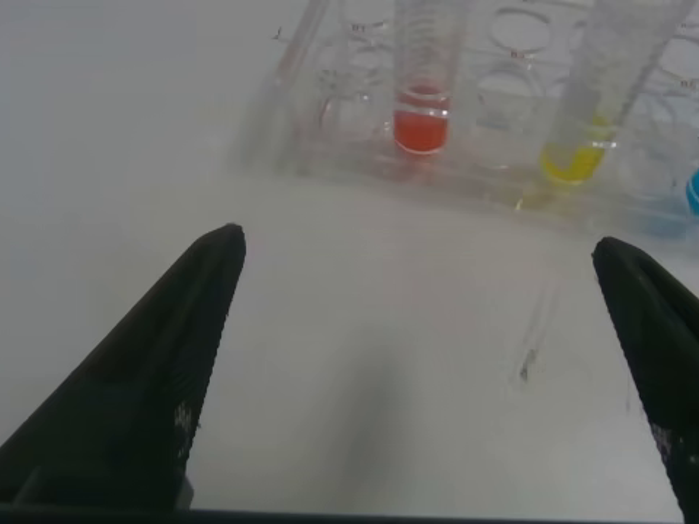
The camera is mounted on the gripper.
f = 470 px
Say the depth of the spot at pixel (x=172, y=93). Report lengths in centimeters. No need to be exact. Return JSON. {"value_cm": 31}
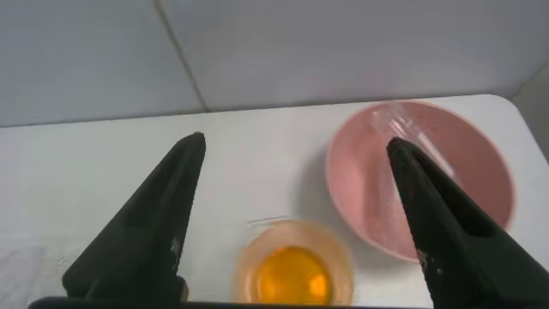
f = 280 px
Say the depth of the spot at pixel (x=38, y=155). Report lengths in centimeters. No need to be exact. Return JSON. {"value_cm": 35}
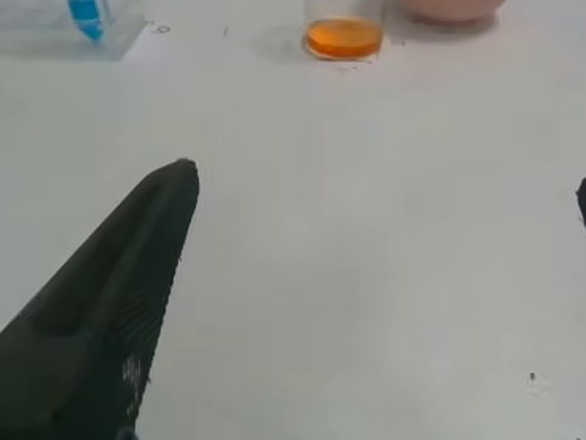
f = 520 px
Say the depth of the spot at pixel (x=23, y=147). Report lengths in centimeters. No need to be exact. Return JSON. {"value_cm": 39}
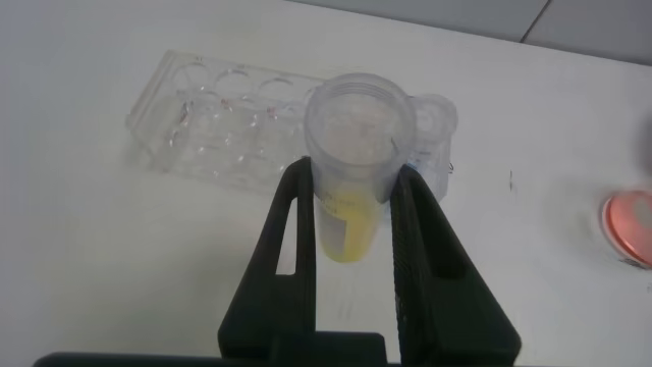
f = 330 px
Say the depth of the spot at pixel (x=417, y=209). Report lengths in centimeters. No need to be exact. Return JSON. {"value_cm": 10}
